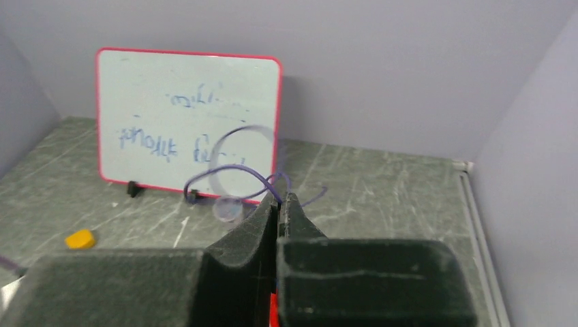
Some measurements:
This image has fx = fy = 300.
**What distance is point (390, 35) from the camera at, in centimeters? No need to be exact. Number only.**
57

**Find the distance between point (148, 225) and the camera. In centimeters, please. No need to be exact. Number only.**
63

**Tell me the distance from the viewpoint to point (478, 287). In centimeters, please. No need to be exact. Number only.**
54

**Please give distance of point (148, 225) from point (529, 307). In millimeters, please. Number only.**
731

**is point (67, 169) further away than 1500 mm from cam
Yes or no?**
no

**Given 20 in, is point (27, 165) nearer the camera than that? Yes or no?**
no

